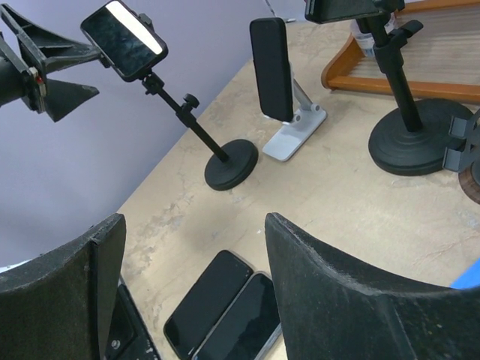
(1) Tell me whether the jaws would still fall short of the black phone at 268,37 once pushed 0.25 meters along their axis. Yes or no?
Solution: yes
(2) Does the black phone at 268,37 lie on the left-hand or right-hand side of the gripper?
Solution: right
(3) Under 0.3 meters from my fingertips to the silver stand at 291,136? Yes or no?
Solution: no
